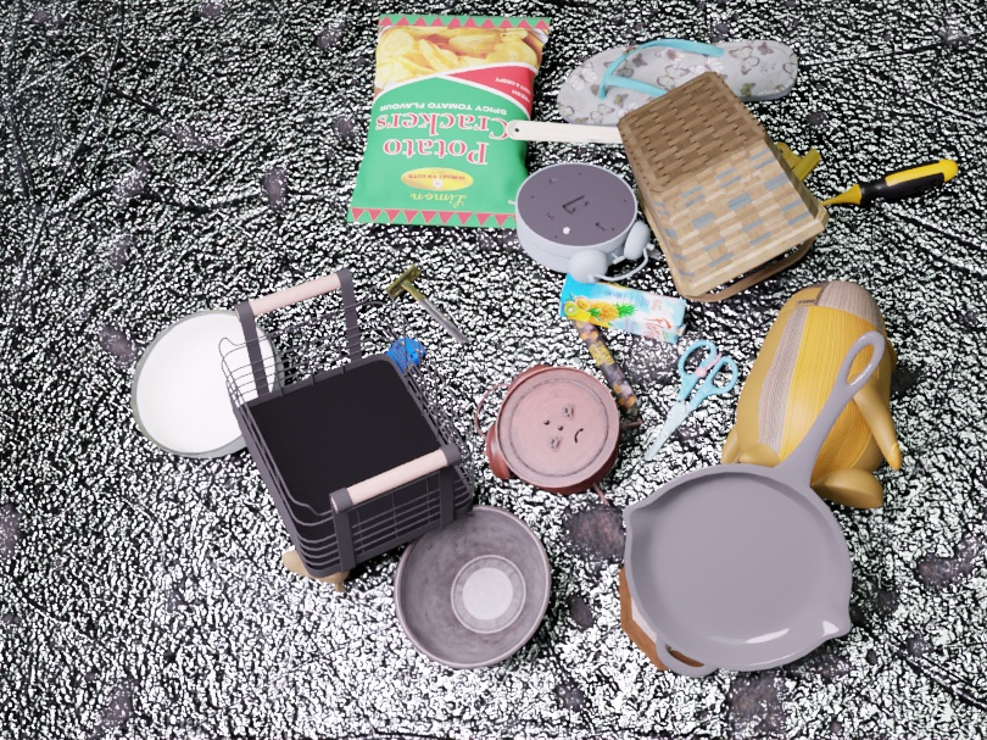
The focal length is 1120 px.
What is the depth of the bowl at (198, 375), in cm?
114.6
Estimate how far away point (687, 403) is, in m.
1.101
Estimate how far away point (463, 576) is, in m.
1.003
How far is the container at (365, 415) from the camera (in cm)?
100.3
